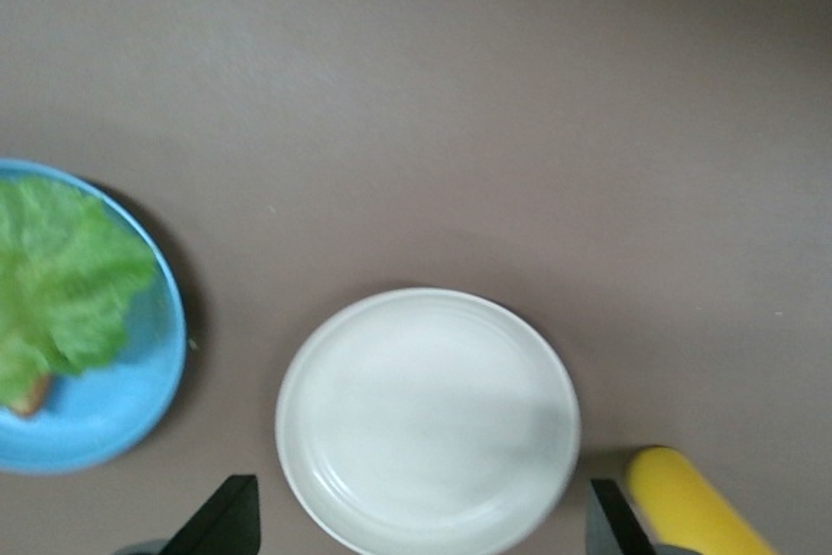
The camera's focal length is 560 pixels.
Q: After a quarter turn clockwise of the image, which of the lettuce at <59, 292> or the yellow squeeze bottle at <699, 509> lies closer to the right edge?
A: The lettuce.
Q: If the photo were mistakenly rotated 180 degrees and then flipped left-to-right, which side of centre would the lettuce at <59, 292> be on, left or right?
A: Left.
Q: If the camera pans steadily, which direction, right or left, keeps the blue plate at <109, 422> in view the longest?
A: Left.
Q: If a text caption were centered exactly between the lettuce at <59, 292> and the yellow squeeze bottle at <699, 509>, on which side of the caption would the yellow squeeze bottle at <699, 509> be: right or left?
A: Right.
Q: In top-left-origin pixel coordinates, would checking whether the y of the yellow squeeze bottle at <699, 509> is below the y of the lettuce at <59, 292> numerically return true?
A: No.
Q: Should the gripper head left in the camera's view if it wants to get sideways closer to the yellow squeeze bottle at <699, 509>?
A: No.
